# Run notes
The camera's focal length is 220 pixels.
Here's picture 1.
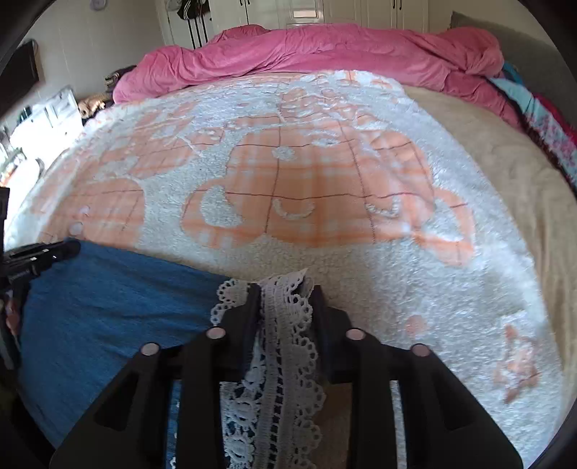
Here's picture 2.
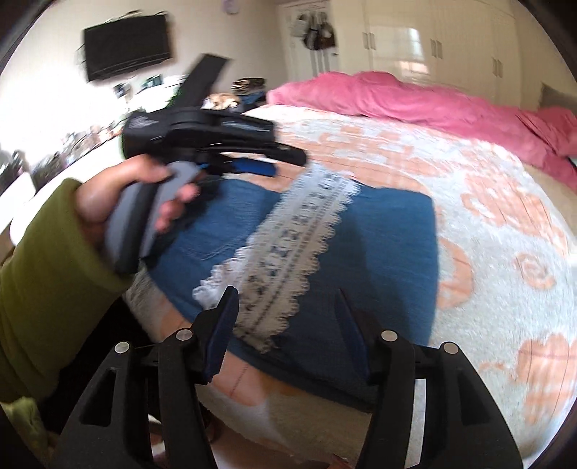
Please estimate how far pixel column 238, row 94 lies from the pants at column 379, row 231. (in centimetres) ~244.0 centimetres
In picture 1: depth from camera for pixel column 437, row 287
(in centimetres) ~11.4 centimetres
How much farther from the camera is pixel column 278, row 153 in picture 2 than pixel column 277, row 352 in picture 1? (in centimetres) 11.0 centimetres
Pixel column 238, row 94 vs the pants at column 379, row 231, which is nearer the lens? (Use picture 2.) the pants at column 379, row 231
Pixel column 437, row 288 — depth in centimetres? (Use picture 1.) ~11.4 centimetres
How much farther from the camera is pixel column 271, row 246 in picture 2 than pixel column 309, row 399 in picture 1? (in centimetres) 11.5 centimetres
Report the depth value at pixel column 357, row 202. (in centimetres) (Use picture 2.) ~22.3 centimetres
